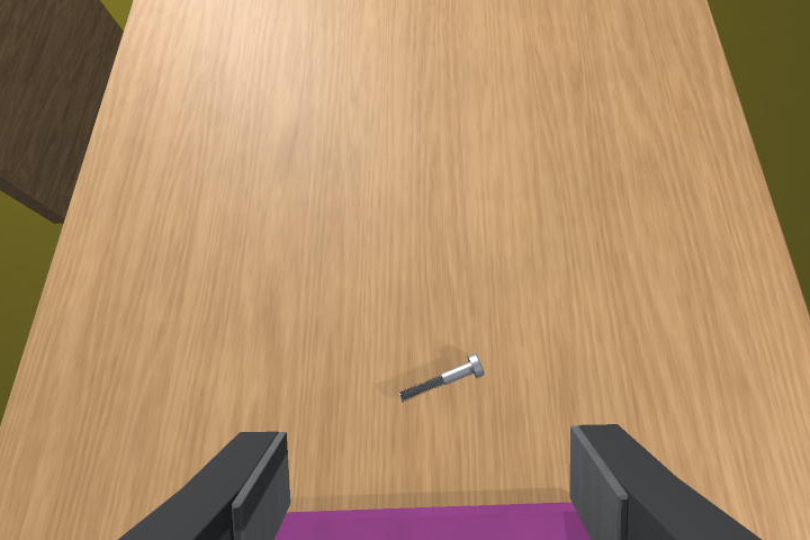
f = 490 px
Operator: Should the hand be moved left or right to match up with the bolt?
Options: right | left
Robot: right
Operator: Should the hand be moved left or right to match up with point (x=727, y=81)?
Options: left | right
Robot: right
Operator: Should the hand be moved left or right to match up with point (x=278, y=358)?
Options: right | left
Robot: left
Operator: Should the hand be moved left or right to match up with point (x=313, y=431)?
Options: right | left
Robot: left
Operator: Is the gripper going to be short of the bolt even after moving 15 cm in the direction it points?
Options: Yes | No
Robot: Yes
